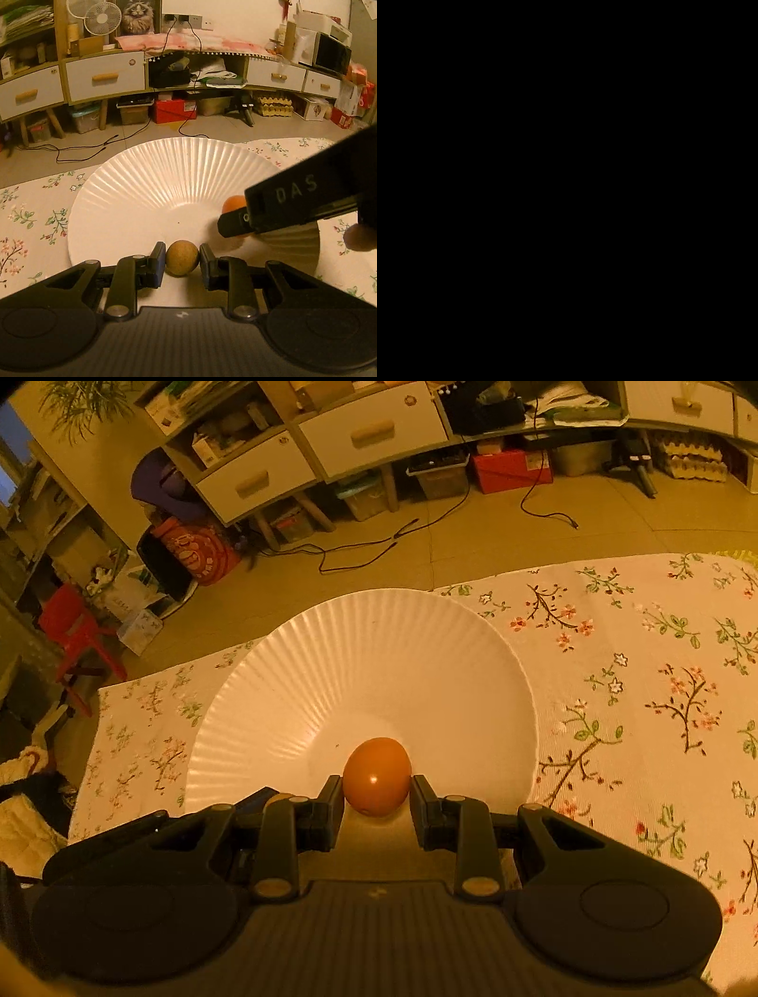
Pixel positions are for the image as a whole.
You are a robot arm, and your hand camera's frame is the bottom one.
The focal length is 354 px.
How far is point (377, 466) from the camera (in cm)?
85.5
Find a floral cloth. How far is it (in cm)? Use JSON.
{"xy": [640, 675], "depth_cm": 15.7}
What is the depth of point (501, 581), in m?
0.23
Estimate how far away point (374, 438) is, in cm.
74.1
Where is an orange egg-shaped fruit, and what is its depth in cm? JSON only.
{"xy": [377, 777], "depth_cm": 14.4}
